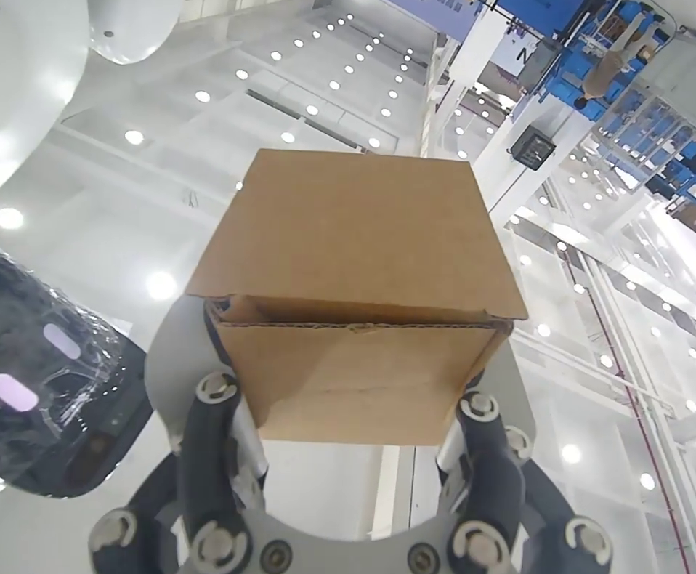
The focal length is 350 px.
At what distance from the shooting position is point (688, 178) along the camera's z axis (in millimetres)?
6289

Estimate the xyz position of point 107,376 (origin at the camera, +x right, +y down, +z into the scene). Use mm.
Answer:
(-213, 78, 294)

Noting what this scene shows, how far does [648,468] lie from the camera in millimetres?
6230

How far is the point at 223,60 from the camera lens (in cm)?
993.3

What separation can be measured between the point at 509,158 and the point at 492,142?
21.73 inches

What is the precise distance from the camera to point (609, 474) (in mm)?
6094

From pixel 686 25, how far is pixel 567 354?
5.977 m

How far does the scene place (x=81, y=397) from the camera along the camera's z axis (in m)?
0.270

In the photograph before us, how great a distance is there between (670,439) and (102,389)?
370.31 inches

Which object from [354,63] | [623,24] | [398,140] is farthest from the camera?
[354,63]

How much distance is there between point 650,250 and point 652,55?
14.188 ft

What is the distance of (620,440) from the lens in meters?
6.537

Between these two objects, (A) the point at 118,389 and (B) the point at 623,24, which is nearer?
(A) the point at 118,389

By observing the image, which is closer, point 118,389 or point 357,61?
point 118,389

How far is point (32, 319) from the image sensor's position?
0.249 m

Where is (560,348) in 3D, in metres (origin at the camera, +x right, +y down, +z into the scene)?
(4.880, 1.396, 7.754)

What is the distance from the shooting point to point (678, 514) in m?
5.653

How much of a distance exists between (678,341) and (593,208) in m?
3.571

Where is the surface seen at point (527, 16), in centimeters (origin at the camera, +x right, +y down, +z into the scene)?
(323.7, -491.1, 633.8)

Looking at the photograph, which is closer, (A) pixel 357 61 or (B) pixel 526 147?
(B) pixel 526 147

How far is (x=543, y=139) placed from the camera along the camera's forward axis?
7030 millimetres

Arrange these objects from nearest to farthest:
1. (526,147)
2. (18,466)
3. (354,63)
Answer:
(18,466), (526,147), (354,63)

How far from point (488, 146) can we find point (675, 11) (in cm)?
396.1
